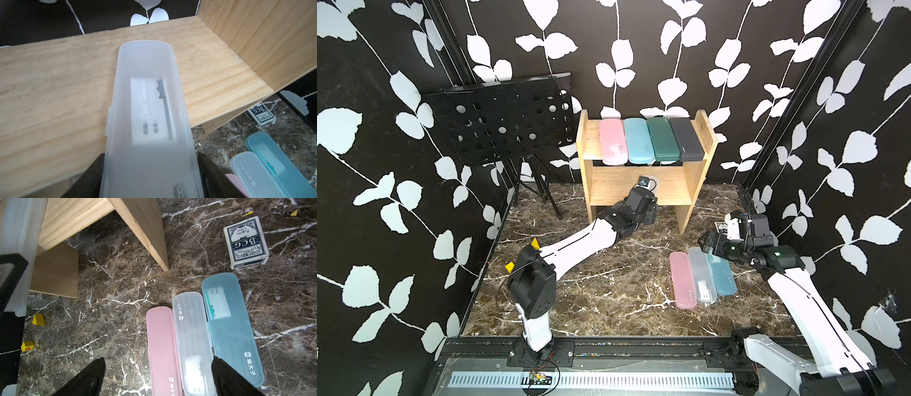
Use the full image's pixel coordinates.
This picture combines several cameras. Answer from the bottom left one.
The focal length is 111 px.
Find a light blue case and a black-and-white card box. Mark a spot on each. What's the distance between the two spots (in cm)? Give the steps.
Light blue case: at (230, 326), depth ≈ 23.2 cm
Black-and-white card box: at (245, 242), depth ≈ 24.0 cm
Gap in the image plane ≈ 17.2 cm
Depth gap = 24.0 − 23.2 = 0.8 cm
Distance = √(gap in the image plane² + depth gap²) = √(17.2² + 0.8²) = 17.2 cm
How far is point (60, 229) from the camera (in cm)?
16.0
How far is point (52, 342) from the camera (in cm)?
47.3
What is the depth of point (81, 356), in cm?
39.8
